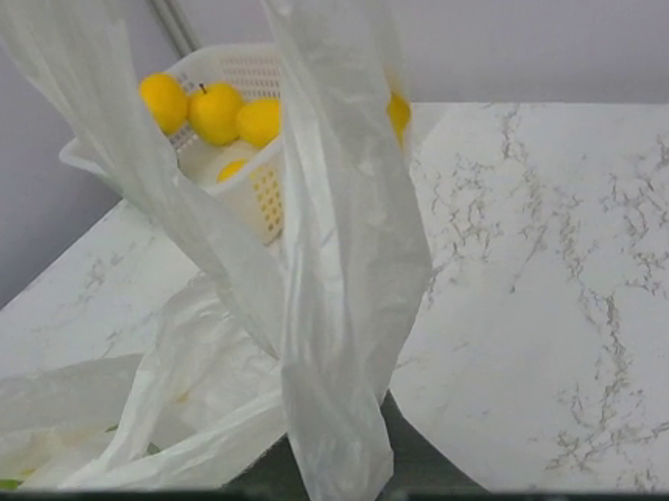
Is the point at column 514, row 392 farther from the camera than the point at column 209, row 101, or is it the other way around? Reply in plain English.
=> Given the point at column 514, row 392 and the point at column 209, row 101, the farther one from the lens is the point at column 209, row 101.
Distance of the point at column 565, row 24 from the lens? Reply in plain English.
=> The depth of the point at column 565, row 24 is 609mm.
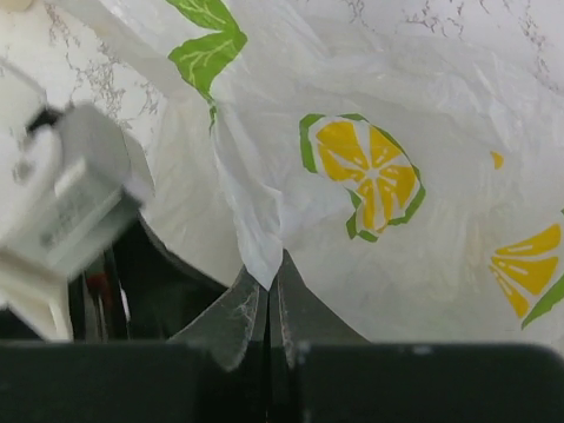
Is the point at column 411, row 145 farther from the camera than the point at column 442, row 388, or is it the other way around? Reply in plain English.
=> Given the point at column 411, row 145 and the point at column 442, row 388, the farther one from the lens is the point at column 411, row 145.
Distance of the point at column 30, row 309 from the lens? Reply in plain English.
=> The depth of the point at column 30, row 309 is 144mm.
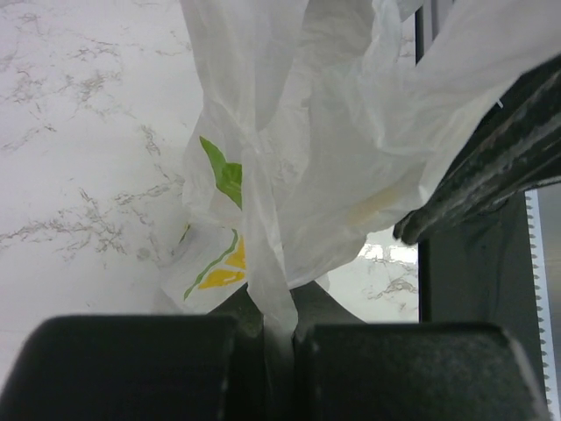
Is the point at column 516, row 353 farther from the camera than the point at column 379, row 288, or is it the other way around? Reply in plain English.
=> Given the point at column 516, row 353 and the point at column 379, row 288, the farther one from the lens is the point at column 379, row 288.
Distance of the point at column 410, row 262 from the lens? Reply in plain English.
=> The depth of the point at column 410, row 262 is 359mm.
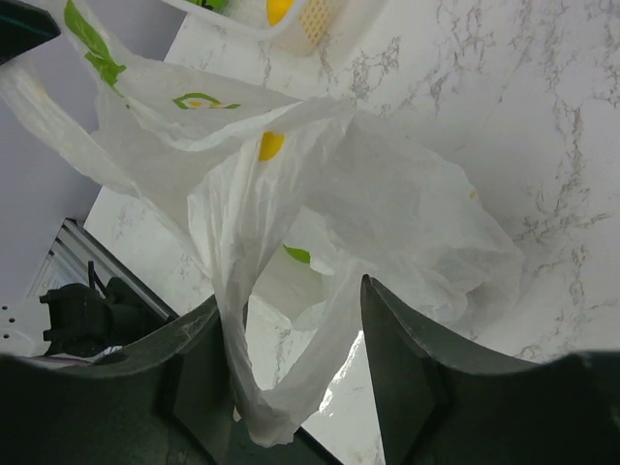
Is the point at column 555, row 55 farther from the camera than the point at column 159, row 38, or is it the other way around? Reply in plain English.
=> Given the point at column 555, row 55 and the point at column 159, row 38, the farther one from the lens is the point at column 159, row 38.
Distance of the point at column 30, row 190 from the lens? Reply in plain English.
=> The depth of the point at column 30, row 190 is 686mm.
